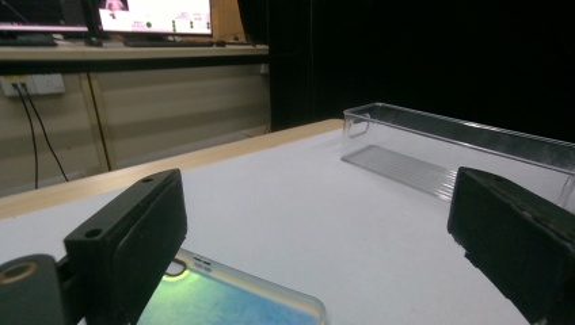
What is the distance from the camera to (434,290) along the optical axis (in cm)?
22.1

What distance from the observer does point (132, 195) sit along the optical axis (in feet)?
0.242

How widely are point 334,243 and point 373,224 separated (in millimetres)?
54

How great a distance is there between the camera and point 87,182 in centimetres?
38.7

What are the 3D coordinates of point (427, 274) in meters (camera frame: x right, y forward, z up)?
(0.113, 0.236, -0.090)

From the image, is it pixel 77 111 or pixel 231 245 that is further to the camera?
pixel 77 111

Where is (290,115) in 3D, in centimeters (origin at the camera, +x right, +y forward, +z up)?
(1.4, 150.7, 24.1)

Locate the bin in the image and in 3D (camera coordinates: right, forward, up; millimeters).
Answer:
[461, 149], at (186, 313, 14)

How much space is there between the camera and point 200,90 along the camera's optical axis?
1555mm

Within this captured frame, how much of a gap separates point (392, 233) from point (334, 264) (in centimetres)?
7.7

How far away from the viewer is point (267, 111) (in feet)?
6.461

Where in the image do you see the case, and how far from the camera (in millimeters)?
(231, 298), 206 millimeters

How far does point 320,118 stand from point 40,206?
1.207 m

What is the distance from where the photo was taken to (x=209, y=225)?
281mm

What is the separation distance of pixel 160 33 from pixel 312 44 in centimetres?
84.4

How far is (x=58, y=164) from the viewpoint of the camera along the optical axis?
3.872 feet

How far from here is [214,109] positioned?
166.1cm

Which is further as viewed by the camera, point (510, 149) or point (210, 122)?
point (210, 122)

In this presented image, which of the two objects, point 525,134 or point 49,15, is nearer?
point 525,134
